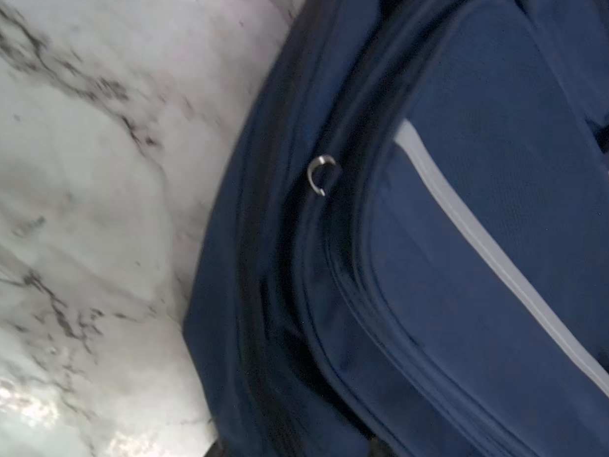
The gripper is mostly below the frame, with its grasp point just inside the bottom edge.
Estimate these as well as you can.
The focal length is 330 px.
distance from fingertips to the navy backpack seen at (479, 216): 10.6 cm
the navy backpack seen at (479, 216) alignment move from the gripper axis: right: 7.4 cm and up: 4.5 cm
